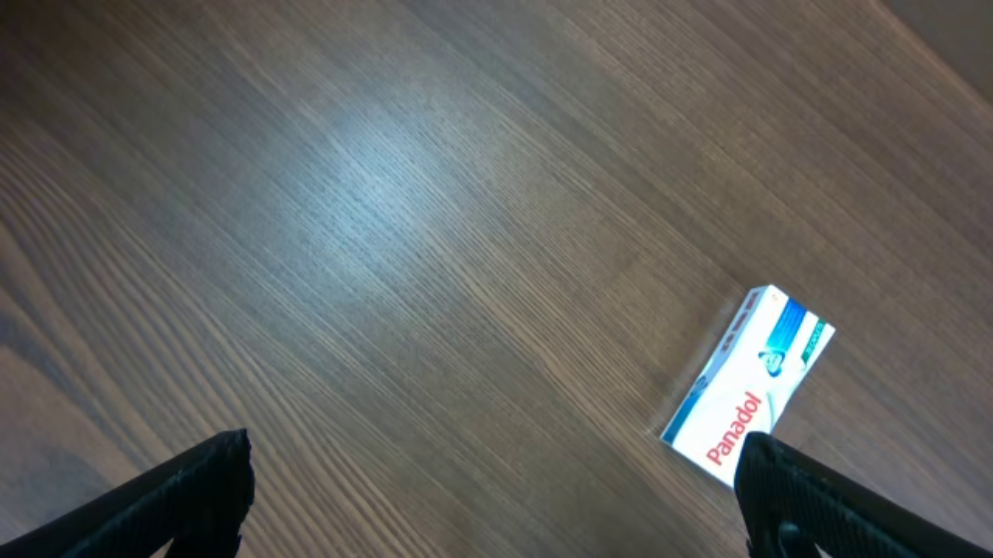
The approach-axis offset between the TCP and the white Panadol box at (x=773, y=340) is 19.1 centimeters.
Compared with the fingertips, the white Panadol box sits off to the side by 17.1 centimeters to the right.
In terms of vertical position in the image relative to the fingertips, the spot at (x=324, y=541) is further down.
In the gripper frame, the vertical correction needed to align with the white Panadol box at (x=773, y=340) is 9.7 centimeters down.
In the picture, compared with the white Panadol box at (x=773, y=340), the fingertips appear lower.
